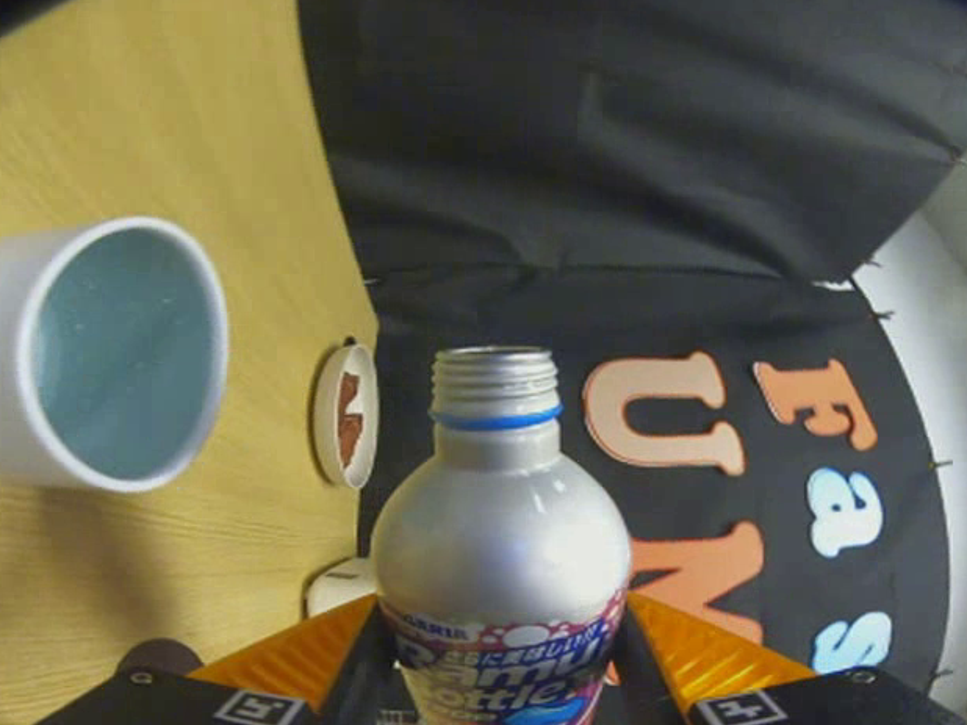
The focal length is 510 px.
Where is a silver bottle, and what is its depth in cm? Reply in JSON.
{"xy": [501, 537], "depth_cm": 10.3}
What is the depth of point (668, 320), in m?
0.957
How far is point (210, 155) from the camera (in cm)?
24.4
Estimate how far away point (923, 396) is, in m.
1.093
